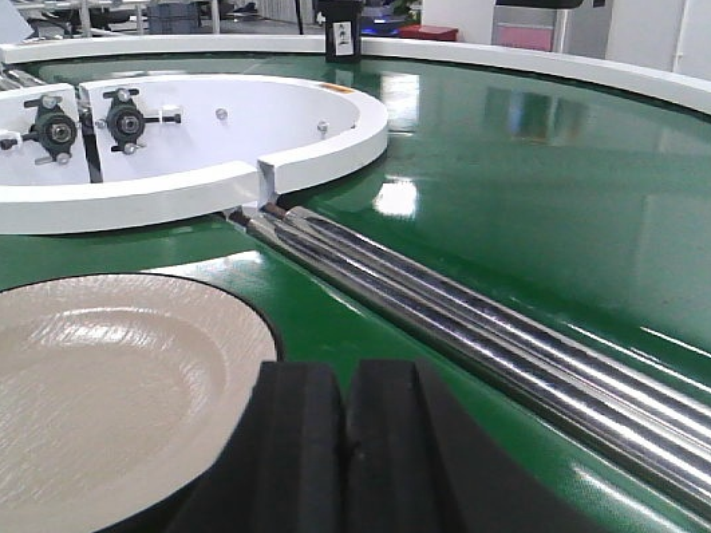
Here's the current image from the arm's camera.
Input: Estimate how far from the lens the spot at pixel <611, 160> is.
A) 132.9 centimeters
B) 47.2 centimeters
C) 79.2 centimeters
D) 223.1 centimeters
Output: C
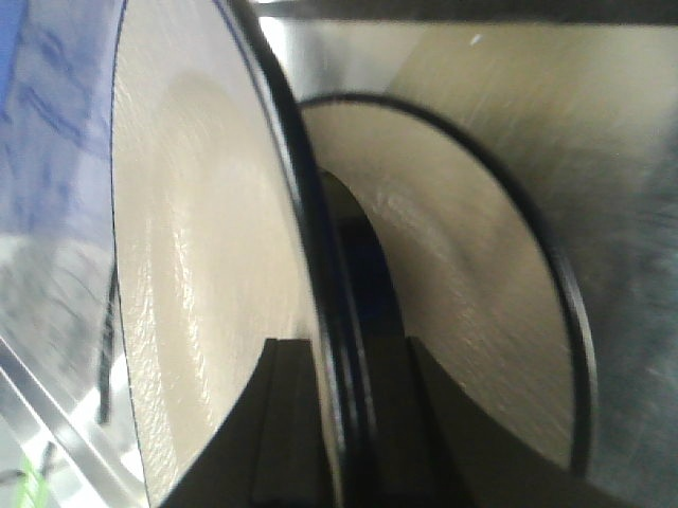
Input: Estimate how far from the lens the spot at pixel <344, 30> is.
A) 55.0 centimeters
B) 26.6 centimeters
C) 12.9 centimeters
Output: B
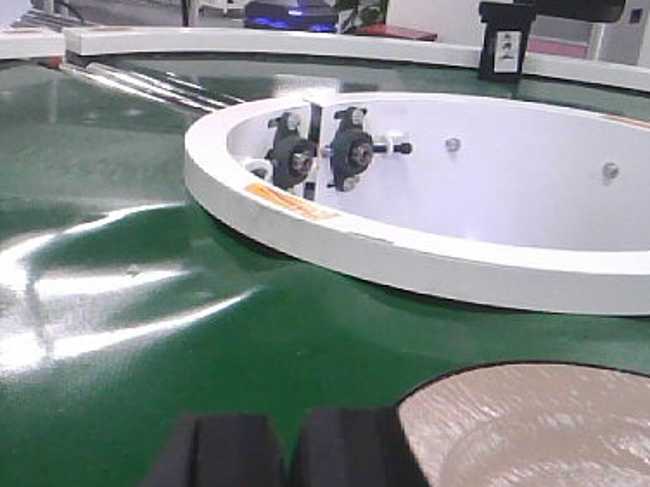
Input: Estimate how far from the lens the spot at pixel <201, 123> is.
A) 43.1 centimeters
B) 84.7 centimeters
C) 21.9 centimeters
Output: B
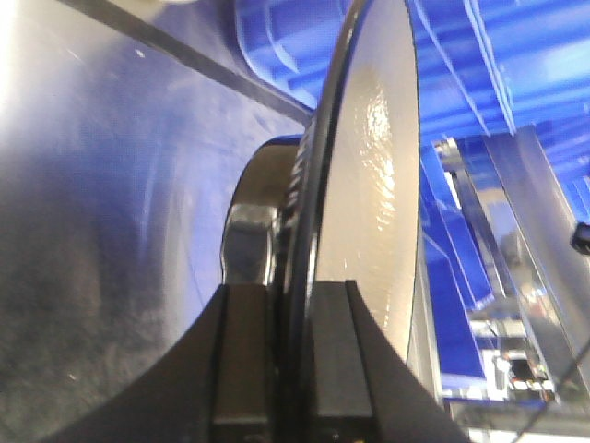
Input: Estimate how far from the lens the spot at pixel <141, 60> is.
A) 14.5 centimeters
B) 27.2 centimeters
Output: B
